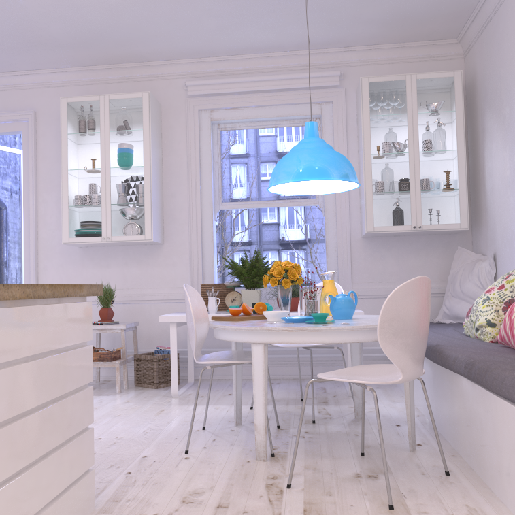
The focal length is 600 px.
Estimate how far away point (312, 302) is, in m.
3.47
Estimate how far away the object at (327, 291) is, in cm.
348.2
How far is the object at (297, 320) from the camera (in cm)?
313.4
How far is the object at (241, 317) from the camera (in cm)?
352.3
